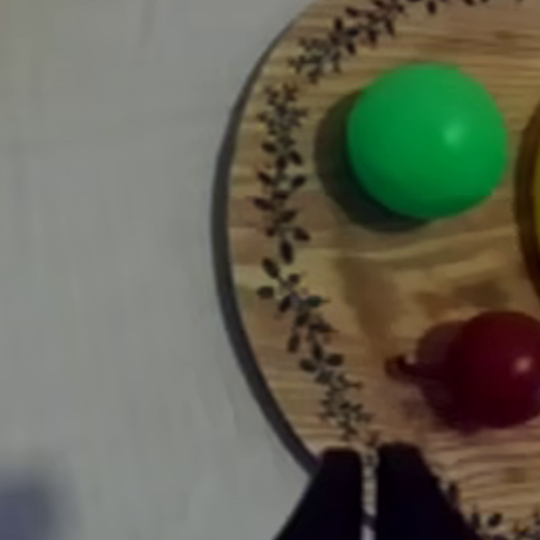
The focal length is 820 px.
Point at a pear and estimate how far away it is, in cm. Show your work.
Position in the image: (427, 139)
Endpoints: (345, 140), (507, 140)
Apparent size = 507 - 345 = 162 px
True size ≈ 7.0 cm
Distance = focal length · true size / apparent size = 820 · 7.0 / 162 = 35.4 cm
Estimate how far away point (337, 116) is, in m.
0.374
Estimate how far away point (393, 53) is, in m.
0.392
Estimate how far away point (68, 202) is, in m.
0.331
